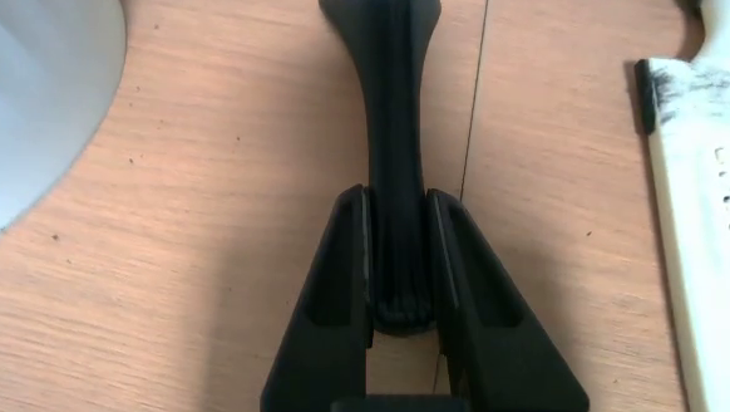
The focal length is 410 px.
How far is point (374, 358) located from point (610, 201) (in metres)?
0.091

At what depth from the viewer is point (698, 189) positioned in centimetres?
12.4

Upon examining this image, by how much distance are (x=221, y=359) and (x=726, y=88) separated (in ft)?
0.594

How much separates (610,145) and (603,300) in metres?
0.056

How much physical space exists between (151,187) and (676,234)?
0.161m

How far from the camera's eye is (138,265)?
0.123 m

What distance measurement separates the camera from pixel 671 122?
0.437 ft

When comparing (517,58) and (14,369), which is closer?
(14,369)

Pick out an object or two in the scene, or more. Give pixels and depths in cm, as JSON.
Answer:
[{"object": "black utensil", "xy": [393, 101], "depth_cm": 12.9}]

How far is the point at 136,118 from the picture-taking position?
5.66 inches

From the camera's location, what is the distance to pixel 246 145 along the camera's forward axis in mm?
140

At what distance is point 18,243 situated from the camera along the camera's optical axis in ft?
0.411

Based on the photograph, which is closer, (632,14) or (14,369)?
(14,369)

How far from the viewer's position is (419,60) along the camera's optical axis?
137mm

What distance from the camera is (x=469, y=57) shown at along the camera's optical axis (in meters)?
0.158

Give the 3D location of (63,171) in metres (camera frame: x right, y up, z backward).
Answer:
(-0.097, 0.011, -0.134)

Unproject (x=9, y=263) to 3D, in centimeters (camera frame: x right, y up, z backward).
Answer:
(-10.5, -1.7, -12.3)
